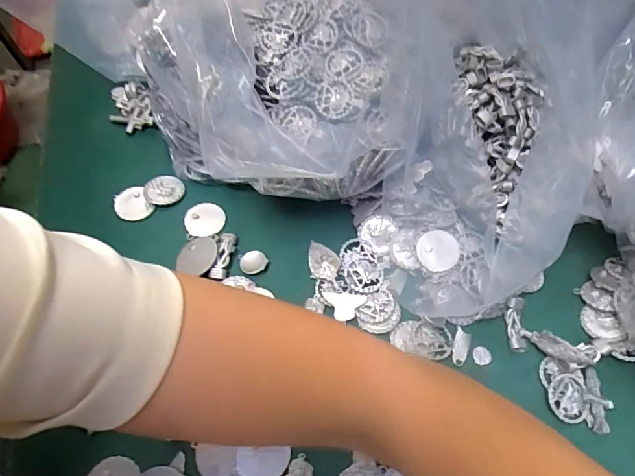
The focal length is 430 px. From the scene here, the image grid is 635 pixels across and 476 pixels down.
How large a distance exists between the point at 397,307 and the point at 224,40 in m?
0.277

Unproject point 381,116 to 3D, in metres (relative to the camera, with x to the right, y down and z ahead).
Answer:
(0.057, -0.107, 0.373)

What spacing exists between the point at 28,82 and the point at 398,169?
1.635 m

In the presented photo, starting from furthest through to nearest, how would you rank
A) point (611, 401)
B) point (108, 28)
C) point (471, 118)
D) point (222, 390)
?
point (108, 28)
point (471, 118)
point (611, 401)
point (222, 390)

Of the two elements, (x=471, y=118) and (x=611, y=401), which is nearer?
(x=611, y=401)

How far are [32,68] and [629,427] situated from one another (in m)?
1.939

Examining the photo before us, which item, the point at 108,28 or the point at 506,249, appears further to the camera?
the point at 108,28

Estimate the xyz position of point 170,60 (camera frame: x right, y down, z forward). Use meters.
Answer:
(-0.127, -0.155, 0.381)

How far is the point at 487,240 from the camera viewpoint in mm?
376

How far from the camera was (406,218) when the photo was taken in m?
0.390

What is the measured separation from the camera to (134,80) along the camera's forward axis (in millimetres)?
493

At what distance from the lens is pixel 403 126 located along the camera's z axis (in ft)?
1.231

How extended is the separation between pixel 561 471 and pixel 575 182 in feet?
0.841

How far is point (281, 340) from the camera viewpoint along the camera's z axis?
196 mm

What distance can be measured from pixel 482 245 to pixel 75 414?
0.323 meters

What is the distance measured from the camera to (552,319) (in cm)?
35.7

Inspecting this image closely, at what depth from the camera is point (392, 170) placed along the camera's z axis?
389 mm

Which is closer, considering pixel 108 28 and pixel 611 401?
pixel 611 401

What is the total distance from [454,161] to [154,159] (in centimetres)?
33.0

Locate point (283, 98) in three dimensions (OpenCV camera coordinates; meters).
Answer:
(-0.029, -0.121, 0.372)

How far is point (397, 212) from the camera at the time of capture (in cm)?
39.5

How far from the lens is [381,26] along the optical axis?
38.0 centimetres

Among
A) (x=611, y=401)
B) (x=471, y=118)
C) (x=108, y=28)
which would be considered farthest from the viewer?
(x=108, y=28)
